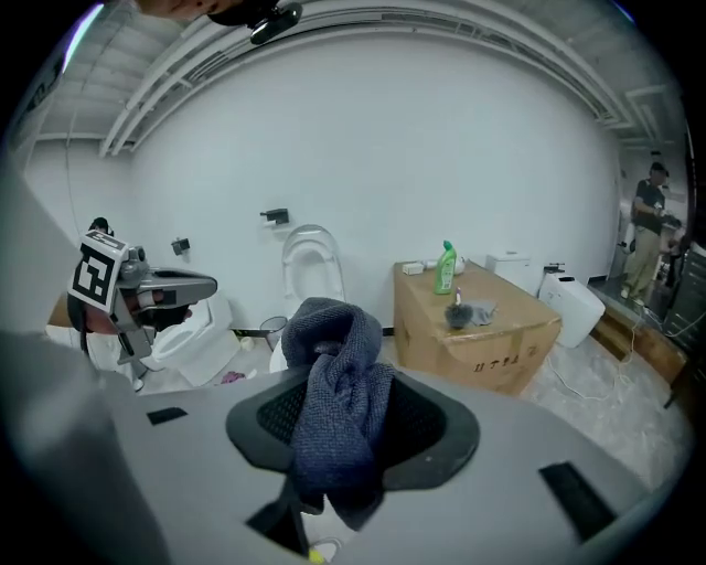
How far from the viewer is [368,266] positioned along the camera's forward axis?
1.154 meters

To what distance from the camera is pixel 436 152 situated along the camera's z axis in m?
0.849

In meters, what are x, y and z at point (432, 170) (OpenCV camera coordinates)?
(0.503, -0.723, 0.895)

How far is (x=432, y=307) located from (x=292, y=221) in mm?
997

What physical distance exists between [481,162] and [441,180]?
35.8 cm

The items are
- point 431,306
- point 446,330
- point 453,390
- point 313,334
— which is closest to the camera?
point 453,390

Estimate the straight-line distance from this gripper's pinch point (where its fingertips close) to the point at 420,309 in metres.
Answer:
0.530

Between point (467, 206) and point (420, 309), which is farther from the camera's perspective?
point (467, 206)

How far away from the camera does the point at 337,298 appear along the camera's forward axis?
36.27 inches

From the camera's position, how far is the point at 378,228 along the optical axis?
3.463ft

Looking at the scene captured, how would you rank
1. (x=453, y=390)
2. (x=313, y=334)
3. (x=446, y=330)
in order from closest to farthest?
(x=453, y=390)
(x=313, y=334)
(x=446, y=330)

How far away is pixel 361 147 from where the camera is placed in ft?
2.848

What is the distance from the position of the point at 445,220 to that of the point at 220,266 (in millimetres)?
1813

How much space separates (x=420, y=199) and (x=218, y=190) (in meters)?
1.486

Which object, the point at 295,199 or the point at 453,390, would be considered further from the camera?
the point at 295,199

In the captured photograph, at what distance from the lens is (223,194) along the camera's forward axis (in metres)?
0.988

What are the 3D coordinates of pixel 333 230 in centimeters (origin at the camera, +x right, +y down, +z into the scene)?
(-14.1, -35.0, 107.2)

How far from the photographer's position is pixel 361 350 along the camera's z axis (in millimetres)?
81

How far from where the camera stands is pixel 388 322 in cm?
132.5

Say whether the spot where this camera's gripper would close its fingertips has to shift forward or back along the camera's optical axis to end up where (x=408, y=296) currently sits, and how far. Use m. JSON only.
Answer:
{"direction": "forward", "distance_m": 0.635}

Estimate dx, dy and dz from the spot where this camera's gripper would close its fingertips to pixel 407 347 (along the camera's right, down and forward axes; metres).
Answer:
(0.263, 0.260, 0.652)

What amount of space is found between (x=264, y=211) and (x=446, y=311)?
1.227 meters

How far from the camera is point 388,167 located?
2.977ft

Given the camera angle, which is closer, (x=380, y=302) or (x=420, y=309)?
(x=420, y=309)

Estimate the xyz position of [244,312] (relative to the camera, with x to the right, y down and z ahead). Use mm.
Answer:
(-1024, 280, 1366)

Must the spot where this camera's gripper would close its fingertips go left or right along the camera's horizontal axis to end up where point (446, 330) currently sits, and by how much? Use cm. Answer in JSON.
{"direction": "right", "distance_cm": 26.9}

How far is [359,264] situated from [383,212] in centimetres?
38.4
